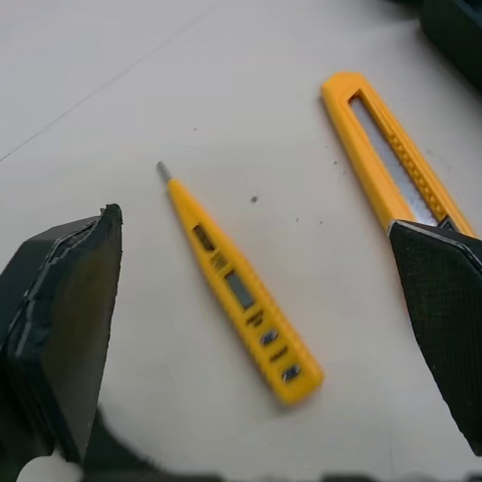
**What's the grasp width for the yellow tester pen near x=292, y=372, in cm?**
1.8 centimetres

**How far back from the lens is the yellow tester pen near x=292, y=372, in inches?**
5.5 inches

